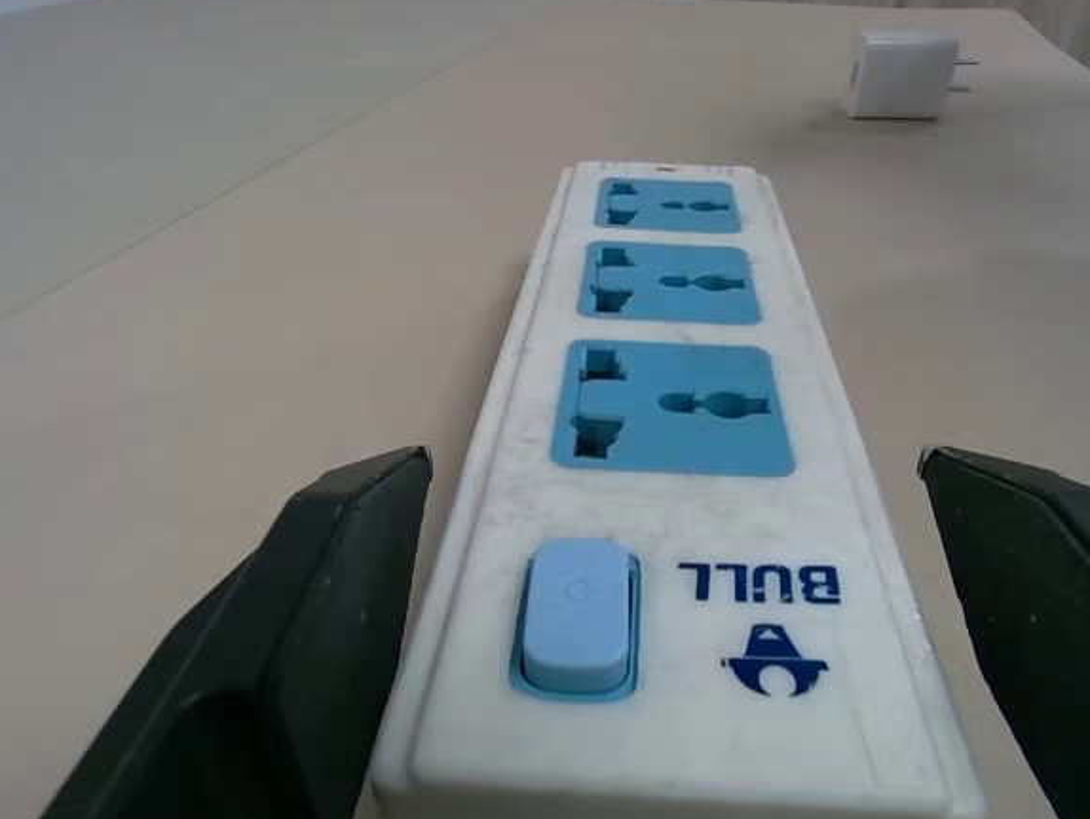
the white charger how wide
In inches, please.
1.9

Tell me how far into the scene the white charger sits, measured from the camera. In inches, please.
13.5

